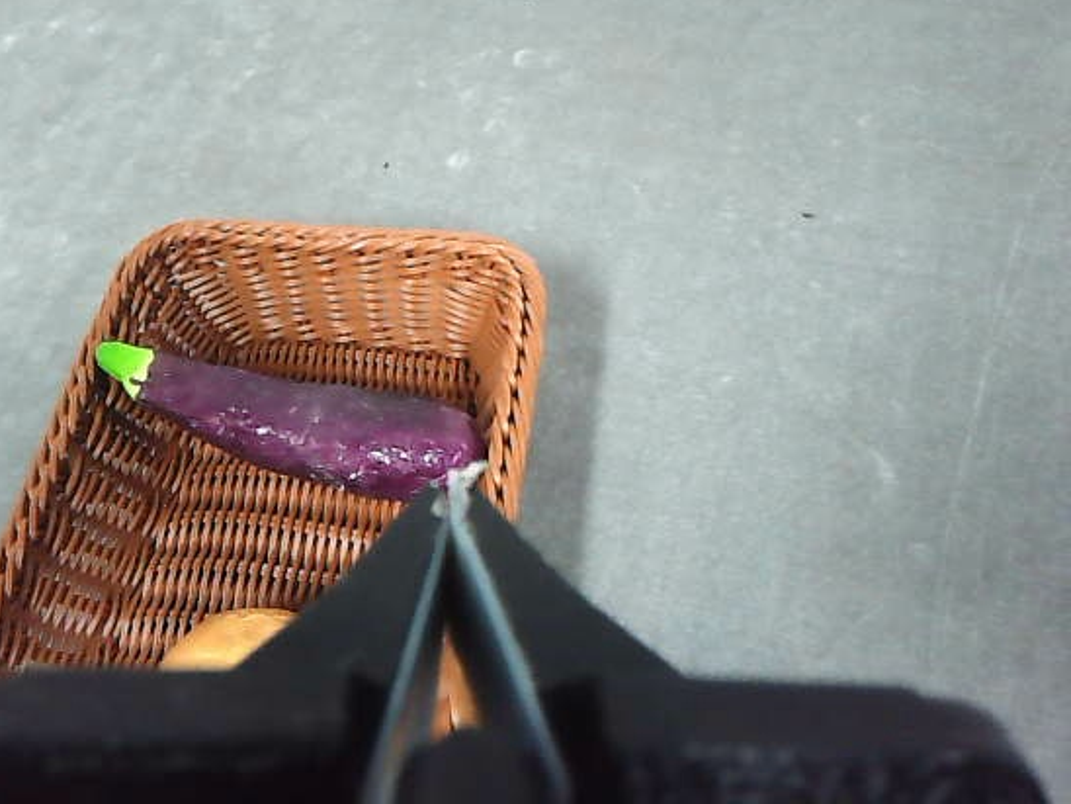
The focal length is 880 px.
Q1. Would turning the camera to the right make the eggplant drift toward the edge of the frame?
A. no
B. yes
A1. B

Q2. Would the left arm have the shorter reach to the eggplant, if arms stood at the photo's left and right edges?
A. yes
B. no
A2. A

